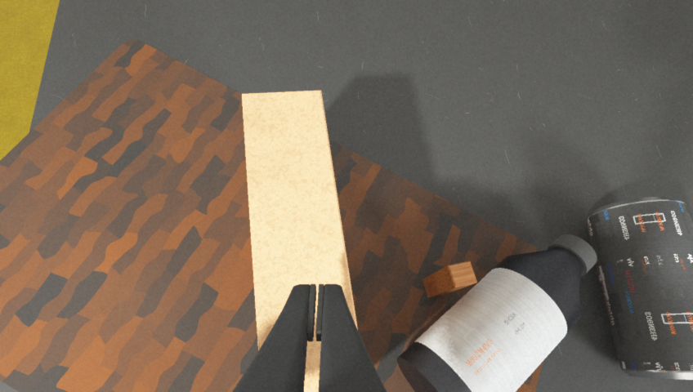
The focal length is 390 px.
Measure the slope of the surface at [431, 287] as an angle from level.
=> 90 deg
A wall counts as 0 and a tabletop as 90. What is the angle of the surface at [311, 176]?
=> 90 deg
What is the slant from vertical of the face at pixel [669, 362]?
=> 40 deg
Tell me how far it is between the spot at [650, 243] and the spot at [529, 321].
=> 115 mm
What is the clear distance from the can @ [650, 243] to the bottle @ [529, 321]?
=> 13 mm
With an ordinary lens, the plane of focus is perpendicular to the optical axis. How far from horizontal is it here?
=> 23 deg
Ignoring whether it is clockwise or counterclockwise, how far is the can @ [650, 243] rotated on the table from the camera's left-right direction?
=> 90 deg
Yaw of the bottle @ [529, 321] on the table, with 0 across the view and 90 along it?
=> 39 deg
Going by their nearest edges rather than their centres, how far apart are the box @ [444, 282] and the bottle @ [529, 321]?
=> 5 mm
